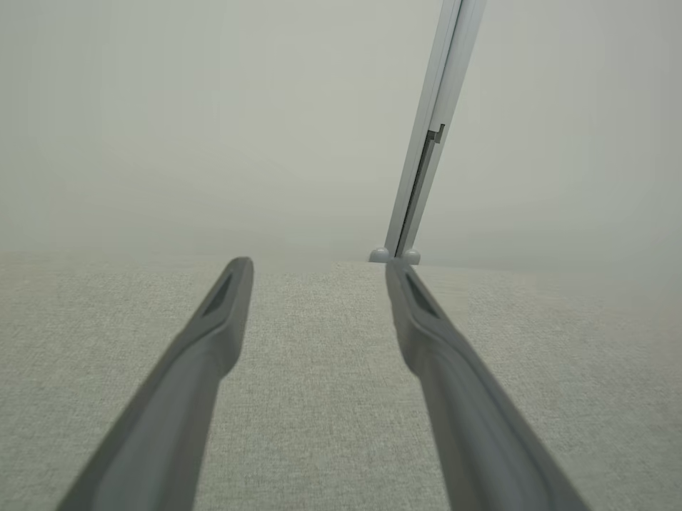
Between the surface at (633, 470) and the surface at (355, 31), the one lying at greater depth is the surface at (355, 31).
The surface at (13, 433) lies at a distance from the surface at (206, 326) of about 213 millimetres.
The surface at (391, 389) lies at a distance from the surface at (633, 470) of about 163 millimetres.
Measured point to point, the surface at (355, 31) and the surface at (627, 438) are 601 millimetres apart.
As far as I can tell, the surface at (627, 438) is 247 millimetres from the camera.
From the lens, the surface at (404, 35) is about 556 millimetres away.
